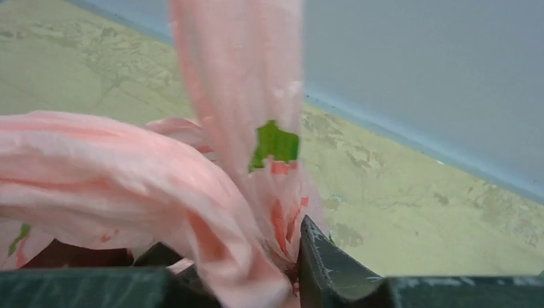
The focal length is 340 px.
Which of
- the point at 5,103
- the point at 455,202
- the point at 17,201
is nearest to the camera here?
the point at 17,201

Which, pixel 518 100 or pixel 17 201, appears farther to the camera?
pixel 518 100

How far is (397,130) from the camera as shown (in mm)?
534

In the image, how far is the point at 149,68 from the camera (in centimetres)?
49.9

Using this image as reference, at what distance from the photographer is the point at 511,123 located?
466mm

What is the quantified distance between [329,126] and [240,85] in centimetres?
40.2

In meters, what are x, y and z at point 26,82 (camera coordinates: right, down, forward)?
(-0.312, -0.091, 0.440)

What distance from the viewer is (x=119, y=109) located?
44.4cm

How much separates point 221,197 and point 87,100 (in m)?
0.42

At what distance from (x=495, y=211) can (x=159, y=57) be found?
1.780ft

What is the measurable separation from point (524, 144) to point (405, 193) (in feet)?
0.66

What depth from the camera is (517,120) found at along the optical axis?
460mm

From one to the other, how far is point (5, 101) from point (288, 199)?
0.45 m

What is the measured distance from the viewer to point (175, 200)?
0.09m

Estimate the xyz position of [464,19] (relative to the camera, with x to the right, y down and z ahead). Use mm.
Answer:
(229, -160, 395)

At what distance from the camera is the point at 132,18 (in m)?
0.56

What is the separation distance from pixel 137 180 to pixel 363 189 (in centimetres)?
39.2

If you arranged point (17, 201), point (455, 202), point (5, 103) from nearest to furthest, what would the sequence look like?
point (17, 201) → point (5, 103) → point (455, 202)

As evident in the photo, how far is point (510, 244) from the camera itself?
443 mm

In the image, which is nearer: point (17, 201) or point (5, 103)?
point (17, 201)

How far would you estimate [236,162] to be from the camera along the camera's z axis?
113mm

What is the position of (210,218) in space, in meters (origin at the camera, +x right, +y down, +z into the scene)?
(-0.016, 0.017, 0.091)

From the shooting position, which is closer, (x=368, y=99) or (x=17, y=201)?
(x=17, y=201)
